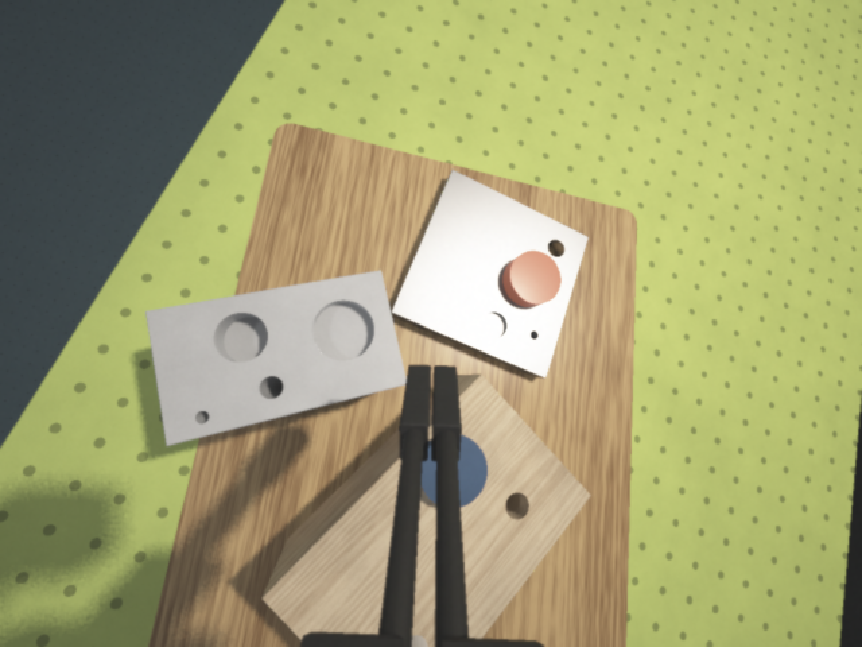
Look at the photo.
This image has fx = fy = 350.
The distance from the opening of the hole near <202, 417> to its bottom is 1.0 centimetres.
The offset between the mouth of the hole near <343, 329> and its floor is 0.8 centimetres.
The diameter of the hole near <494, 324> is 2.2 centimetres.
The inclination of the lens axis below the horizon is 75 deg.
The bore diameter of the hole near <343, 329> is 3.4 centimetres.
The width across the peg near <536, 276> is 4.4 centimetres.
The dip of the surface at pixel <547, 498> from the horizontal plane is 0 deg.
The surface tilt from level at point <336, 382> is 0 deg.
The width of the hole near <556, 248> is 1.7 centimetres.
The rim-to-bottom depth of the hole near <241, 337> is 1.4 centimetres.
